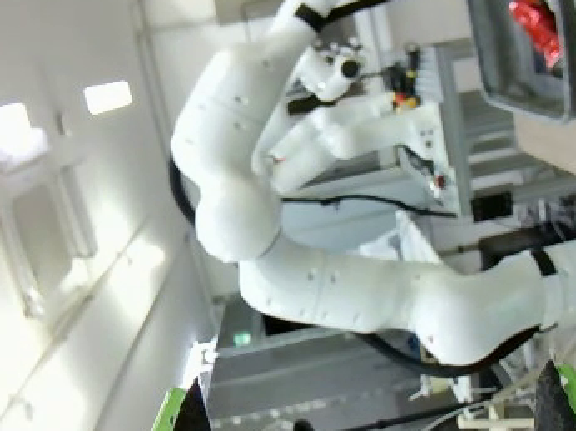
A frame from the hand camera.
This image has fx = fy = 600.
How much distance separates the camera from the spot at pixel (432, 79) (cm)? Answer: 217 cm.
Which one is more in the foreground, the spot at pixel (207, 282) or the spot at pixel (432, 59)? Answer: The spot at pixel (432, 59).
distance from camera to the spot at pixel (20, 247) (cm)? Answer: 258 cm.
